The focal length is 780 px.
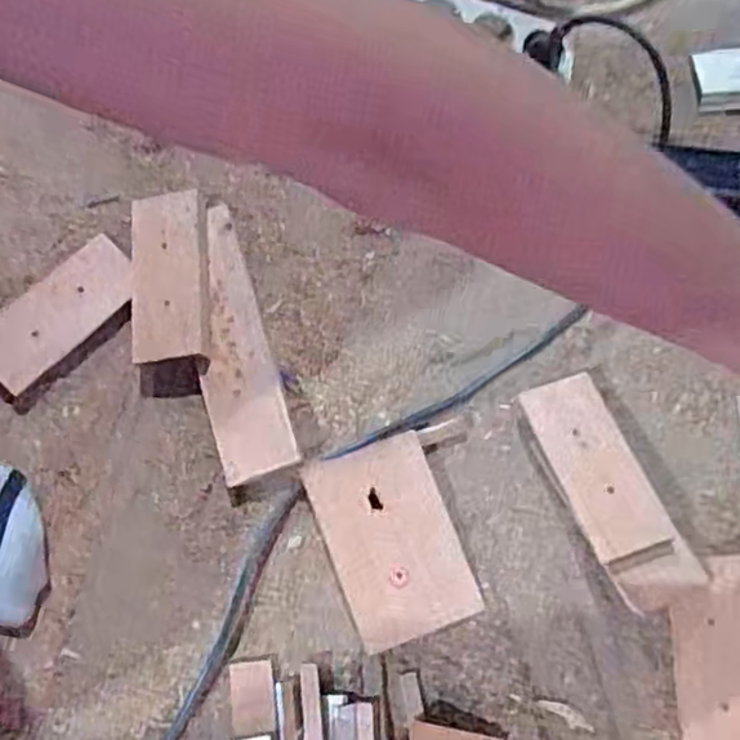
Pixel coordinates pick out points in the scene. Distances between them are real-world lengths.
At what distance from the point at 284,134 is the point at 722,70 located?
1.865 ft

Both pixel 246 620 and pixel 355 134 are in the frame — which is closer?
pixel 355 134

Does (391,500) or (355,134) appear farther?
(391,500)

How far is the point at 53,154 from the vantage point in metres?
0.61

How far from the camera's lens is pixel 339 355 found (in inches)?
22.32

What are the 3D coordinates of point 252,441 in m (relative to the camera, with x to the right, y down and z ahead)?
(-0.080, 0.049, 0.527)

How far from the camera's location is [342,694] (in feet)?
1.63

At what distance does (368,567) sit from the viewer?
1.702 feet

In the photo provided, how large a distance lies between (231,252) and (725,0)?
49.7cm

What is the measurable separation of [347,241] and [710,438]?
298mm

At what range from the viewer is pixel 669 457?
546mm

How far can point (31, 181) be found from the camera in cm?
59.1

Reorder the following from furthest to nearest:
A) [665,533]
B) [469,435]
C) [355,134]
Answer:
[469,435] > [665,533] > [355,134]

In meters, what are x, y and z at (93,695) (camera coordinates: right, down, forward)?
(-0.178, 0.209, 0.499)

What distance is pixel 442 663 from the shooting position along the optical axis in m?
0.51

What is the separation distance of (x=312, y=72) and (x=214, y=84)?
28 mm

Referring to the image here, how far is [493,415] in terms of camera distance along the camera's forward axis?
55.3 centimetres

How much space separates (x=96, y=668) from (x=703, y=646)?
0.39 meters

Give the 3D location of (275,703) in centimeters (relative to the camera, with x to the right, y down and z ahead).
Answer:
(-6.0, 21.0, 49.1)

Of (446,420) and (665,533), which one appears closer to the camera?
(665,533)

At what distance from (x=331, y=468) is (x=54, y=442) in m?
0.19

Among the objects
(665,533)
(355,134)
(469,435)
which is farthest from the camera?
(469,435)

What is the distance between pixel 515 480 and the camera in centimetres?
53.7
